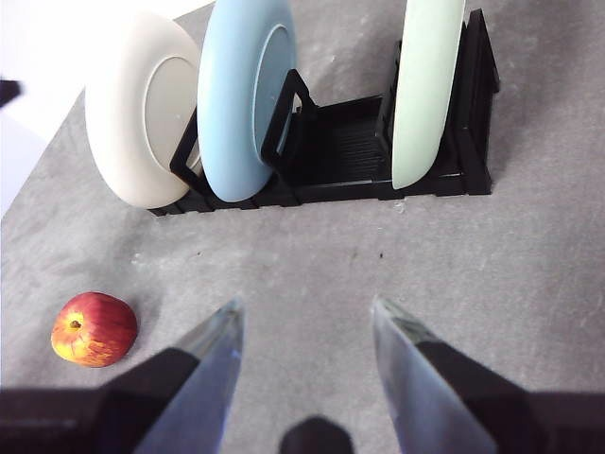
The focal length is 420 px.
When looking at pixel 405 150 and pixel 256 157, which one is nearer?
pixel 405 150

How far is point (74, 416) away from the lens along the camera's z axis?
0.053 meters

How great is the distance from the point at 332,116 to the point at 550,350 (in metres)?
0.296

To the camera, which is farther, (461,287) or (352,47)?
(352,47)

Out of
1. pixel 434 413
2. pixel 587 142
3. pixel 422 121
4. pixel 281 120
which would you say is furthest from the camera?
pixel 281 120

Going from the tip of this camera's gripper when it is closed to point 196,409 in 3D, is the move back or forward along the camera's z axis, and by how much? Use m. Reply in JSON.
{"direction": "back", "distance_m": 0.045}

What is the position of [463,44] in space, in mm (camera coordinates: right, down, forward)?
(111, -131, 311)

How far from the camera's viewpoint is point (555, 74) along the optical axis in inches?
13.90

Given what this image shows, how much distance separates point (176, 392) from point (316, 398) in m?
0.260

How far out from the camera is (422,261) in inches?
12.99

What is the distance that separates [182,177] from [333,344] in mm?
237

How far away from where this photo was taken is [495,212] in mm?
320

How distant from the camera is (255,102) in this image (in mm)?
327

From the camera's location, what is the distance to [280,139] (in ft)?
1.291

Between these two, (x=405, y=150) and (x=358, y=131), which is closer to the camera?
(x=405, y=150)

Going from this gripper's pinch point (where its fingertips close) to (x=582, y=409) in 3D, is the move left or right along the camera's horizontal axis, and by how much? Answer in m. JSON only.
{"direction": "right", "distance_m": 0.036}

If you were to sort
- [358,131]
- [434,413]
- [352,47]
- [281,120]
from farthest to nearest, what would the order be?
[352,47]
[358,131]
[281,120]
[434,413]

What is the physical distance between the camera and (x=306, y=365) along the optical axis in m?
0.334

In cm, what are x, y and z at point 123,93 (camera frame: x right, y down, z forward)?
(-15.9, -11.3, 36.6)

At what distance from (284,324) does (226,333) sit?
0.263 meters

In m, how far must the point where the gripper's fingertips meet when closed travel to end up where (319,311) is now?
0.223

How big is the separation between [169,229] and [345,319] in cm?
27.4

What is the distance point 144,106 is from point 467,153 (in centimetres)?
28.1

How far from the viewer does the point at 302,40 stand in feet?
1.893

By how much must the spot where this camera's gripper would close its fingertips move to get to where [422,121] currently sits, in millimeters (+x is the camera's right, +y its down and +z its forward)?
(63, -84, 106)

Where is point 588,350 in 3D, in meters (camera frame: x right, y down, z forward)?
(0.163, 0.073, 0.250)

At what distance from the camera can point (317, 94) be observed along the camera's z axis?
1.654 feet
